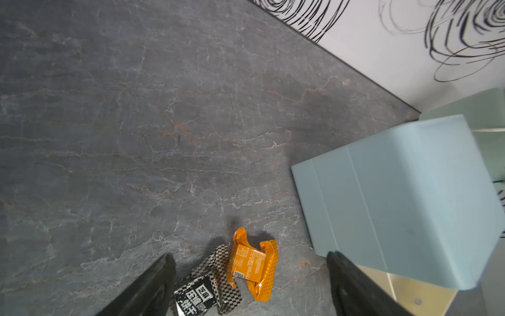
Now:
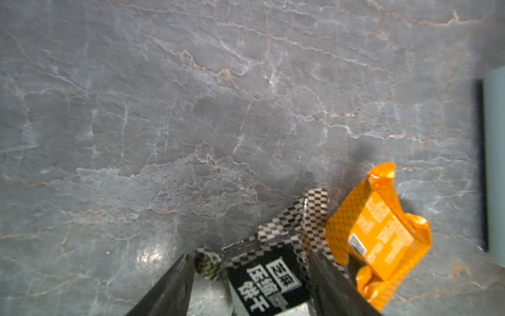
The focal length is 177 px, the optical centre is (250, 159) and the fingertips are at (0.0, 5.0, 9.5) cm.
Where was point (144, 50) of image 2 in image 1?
[121, 190]
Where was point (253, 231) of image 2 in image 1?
[189, 273]
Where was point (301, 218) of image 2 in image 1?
[214, 261]
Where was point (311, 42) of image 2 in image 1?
[209, 168]
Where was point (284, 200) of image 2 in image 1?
[205, 250]
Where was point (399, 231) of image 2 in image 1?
[257, 254]
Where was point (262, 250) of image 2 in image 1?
[193, 282]
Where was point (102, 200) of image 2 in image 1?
[97, 279]
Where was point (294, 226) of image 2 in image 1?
[210, 266]
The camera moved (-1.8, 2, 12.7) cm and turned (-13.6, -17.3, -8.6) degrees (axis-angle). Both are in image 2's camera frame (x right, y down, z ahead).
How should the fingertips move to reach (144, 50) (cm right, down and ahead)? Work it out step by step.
Match in image 1: (121, 190)
Lens distortion: small, but non-square pixels can throw off triangulation
Estimated depth ≈ 9.6 cm
Right of the camera ≈ -5.8 cm
Down from the camera ≈ -5.5 cm
From the fingertips = (right, down, depth) - fingertips = (-5.8, -5.5, 9.6) - (0.0, 5.0, 9.5) = (-5.8, -10.5, 0.1) cm
Between the fingers? no
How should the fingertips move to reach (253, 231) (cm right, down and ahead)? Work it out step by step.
Match in image 1: (189, 273)
Lens distortion: small, but non-square pixels can throw off triangulation
Estimated depth ≈ 10.7 cm
Right of the camera ≈ 0.2 cm
Down from the camera ≈ 4.1 cm
From the fingertips = (right, down, depth) - fingertips = (0.2, 4.1, 10.7) - (0.0, 5.0, 9.5) = (0.2, -0.9, 1.2) cm
Between the fingers? maybe
